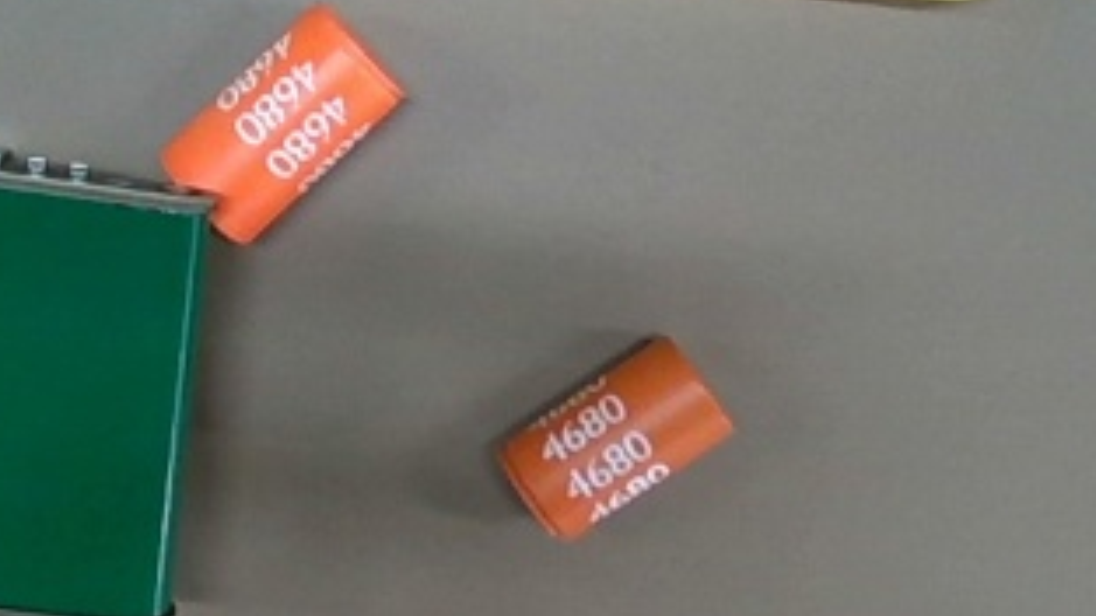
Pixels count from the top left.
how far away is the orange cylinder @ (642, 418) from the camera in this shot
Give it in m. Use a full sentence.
The range from the camera to the orange cylinder @ (642, 418) is 0.511m.
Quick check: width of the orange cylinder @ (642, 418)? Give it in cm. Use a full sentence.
Measured across, the orange cylinder @ (642, 418) comes to 4.9cm.
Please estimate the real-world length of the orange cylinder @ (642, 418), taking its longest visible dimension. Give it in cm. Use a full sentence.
The real-world length of the orange cylinder @ (642, 418) comes to approximately 7.9cm.
